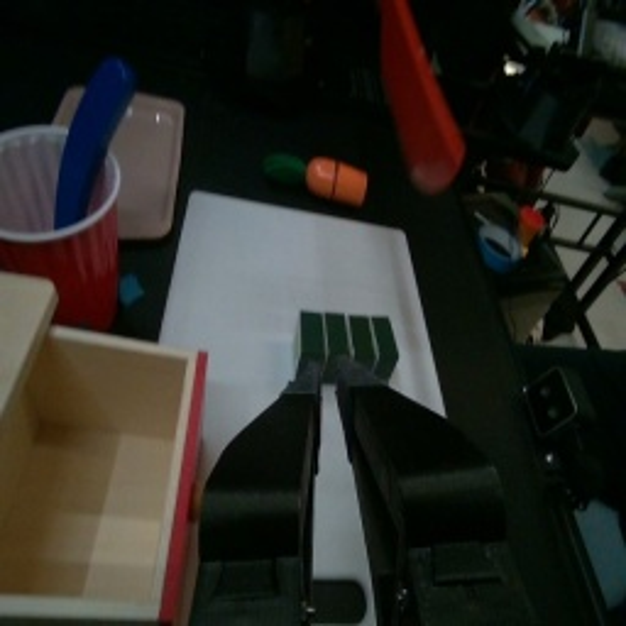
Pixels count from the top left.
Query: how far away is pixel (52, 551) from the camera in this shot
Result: 21.3 centimeters
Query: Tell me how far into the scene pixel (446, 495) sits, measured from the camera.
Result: 7.1 centimeters
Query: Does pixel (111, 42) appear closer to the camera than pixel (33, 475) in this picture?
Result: no
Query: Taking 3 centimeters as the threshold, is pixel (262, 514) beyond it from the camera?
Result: yes
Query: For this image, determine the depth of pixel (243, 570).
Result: 6.9 centimeters
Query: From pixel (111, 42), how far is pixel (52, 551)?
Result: 53.9 centimeters
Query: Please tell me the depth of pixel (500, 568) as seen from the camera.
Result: 6.7 centimeters
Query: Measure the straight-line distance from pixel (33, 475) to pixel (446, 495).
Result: 26.5 centimeters
